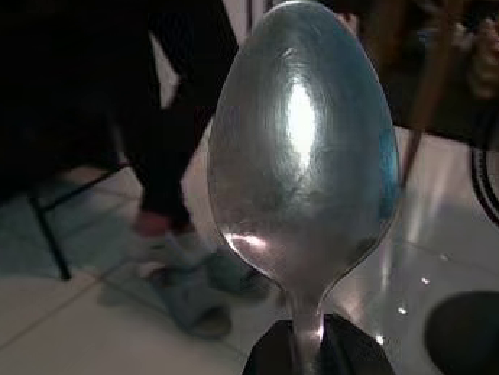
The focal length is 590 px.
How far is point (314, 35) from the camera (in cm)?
12.2
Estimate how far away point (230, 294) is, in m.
1.304
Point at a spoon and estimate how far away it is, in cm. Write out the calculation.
Location: (301, 159)
Edge pixels: (226, 242), (376, 242)
Apparent span = 376 - 226 = 150 px
True span ≈ 3.1 cm
Distance = focal length * true span / apparent span = 590 * 3.1 / 150 = 12.2 cm
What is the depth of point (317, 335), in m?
0.095
